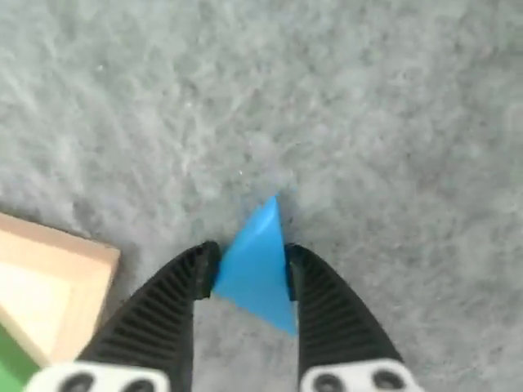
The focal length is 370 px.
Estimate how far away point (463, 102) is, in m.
0.125
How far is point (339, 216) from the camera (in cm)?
13.4
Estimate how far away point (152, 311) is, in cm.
9.4
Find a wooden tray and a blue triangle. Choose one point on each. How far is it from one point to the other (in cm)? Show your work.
Wooden tray: pixel (57, 247), depth ≈ 11.6 cm
Blue triangle: pixel (255, 270), depth ≈ 12.0 cm
Difference across the image ≈ 6.2 cm
Depth difference = 12.0 − 11.6 = 0.4 cm
Straight-line distance = √(difference across the image² + depth difference²) = √(6.2² + 0.4²) = 6.2 cm
